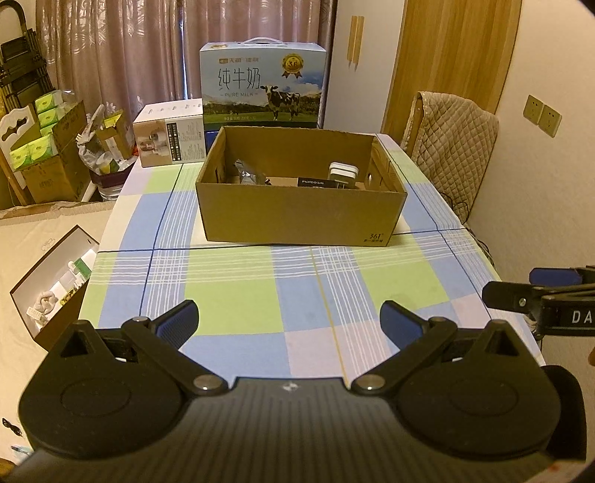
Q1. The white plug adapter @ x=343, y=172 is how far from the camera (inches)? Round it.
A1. 23 in

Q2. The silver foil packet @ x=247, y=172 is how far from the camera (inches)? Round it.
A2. 20 in

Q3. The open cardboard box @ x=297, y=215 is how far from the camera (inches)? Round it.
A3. 17 in

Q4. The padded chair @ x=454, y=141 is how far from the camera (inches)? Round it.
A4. 33 in

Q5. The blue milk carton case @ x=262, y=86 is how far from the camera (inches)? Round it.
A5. 22 in

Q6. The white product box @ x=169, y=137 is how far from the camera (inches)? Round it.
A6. 24 in

